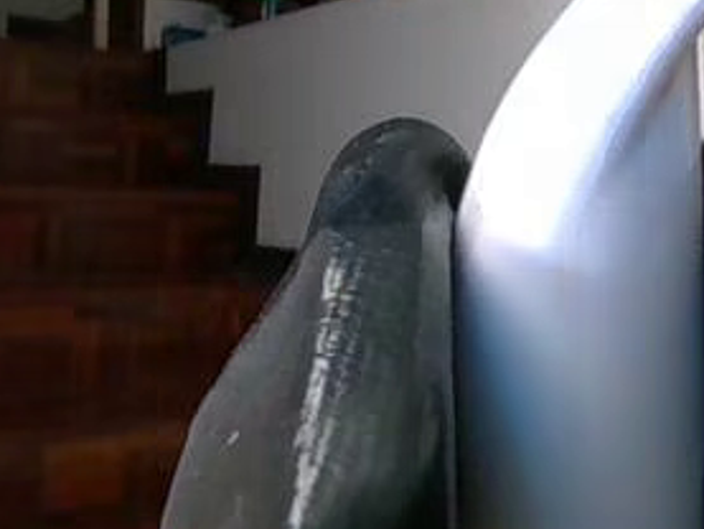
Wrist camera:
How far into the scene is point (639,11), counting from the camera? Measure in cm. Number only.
7.1
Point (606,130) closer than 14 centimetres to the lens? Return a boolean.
True
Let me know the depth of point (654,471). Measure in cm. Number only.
7.5
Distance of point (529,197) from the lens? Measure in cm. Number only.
7.2
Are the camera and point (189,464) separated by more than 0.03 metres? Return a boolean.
True
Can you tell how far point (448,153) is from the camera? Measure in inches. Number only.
3.2
